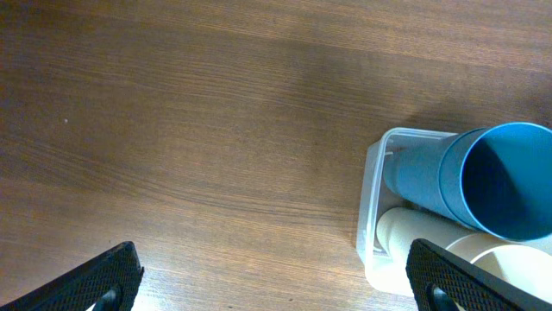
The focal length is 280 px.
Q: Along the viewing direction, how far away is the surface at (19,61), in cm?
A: 44.5cm, roughly.
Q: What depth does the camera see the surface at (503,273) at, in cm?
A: 23.8cm from the camera.
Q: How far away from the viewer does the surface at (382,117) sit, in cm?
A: I'd estimate 41.8cm.
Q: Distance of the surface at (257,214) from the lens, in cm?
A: Depth: 41.7cm.
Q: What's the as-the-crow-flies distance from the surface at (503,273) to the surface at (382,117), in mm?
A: Around 243mm, point to point.
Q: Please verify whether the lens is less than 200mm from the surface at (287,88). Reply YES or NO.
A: NO.
